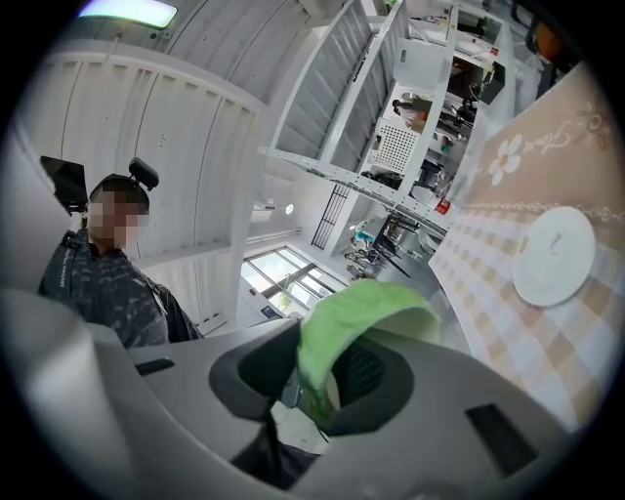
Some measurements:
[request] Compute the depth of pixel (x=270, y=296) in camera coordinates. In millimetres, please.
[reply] 4247 millimetres.
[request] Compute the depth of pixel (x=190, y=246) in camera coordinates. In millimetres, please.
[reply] 1644 millimetres.
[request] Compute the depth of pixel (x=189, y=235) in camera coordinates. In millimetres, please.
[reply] 1572 millimetres.
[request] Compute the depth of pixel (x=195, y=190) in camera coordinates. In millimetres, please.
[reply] 1389 millimetres.
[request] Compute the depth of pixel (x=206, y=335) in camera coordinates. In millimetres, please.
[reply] 2306 millimetres.
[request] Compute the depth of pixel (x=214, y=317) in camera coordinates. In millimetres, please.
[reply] 2664 millimetres.
